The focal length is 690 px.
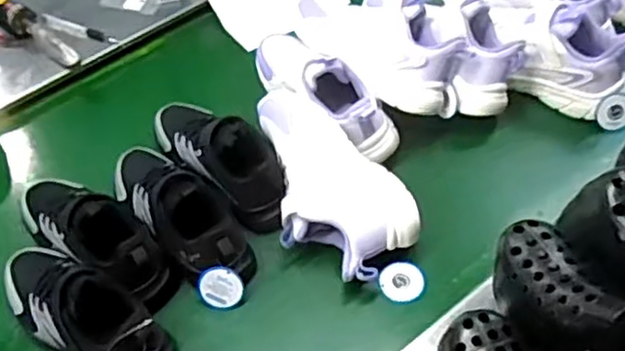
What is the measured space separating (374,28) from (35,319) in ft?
1.593

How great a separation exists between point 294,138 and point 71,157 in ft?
1.141

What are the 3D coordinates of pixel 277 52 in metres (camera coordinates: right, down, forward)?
(-0.045, -0.156, 0.870)

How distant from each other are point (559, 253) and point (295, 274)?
305 mm

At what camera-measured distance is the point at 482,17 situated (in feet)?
2.734

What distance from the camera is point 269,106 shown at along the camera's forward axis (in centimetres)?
78.5

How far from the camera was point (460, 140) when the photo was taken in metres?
0.853

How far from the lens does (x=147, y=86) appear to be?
0.951 m

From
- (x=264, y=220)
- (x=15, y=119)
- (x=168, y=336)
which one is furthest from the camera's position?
(x=15, y=119)

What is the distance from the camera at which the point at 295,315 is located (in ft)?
2.428

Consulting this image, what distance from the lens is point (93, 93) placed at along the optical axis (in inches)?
36.78

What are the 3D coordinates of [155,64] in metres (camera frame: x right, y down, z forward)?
(-0.222, -0.156, 0.958)

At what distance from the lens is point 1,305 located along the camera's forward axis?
0.717 m

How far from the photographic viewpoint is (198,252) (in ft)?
2.335

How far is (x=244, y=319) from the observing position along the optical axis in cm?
72.9

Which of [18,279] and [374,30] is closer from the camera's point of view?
[18,279]

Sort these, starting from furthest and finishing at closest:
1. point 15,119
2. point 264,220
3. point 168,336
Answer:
point 15,119 > point 264,220 > point 168,336

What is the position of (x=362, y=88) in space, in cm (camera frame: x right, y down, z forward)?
(5.8, -10.0, 79.2)

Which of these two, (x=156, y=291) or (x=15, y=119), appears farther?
(x=15, y=119)

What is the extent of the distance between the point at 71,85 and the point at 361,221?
0.468 meters

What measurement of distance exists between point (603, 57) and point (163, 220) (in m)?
0.537

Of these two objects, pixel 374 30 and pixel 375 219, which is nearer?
pixel 375 219

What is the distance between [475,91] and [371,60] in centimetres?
13.4
